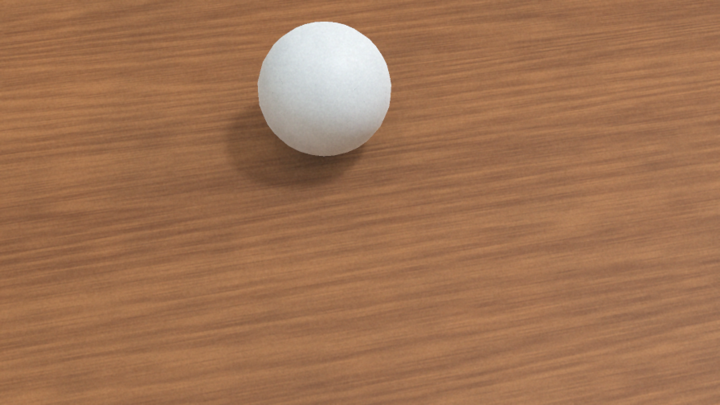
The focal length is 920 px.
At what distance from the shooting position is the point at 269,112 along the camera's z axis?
37.7 cm

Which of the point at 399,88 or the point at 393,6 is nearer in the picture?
the point at 399,88

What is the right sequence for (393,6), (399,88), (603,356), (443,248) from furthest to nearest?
(393,6) → (399,88) → (443,248) → (603,356)

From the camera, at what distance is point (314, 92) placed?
0.364 metres

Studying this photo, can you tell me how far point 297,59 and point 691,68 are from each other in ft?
0.663

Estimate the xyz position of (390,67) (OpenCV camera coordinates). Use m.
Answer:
(0.015, -0.065, 0.442)

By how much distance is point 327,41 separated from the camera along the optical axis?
14.50 inches

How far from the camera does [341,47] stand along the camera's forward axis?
14.48 inches

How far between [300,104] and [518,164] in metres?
0.104

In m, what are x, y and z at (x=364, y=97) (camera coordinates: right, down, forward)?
(0.002, -0.042, 0.370)

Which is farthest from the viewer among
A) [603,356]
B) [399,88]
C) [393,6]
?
[393,6]

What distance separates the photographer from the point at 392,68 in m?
0.441

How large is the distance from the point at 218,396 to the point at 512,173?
160 mm

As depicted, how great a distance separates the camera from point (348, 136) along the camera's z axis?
37.6 centimetres

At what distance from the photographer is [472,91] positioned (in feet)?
1.420

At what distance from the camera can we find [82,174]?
15.62 inches

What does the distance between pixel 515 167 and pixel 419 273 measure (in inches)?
2.84

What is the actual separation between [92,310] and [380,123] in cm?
13.9

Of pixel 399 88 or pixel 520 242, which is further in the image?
pixel 399 88

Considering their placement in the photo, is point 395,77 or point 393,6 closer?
point 395,77

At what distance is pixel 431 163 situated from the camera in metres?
0.404

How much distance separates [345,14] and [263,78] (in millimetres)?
103

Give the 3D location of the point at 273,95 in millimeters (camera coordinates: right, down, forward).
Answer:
(-35, -43, 372)
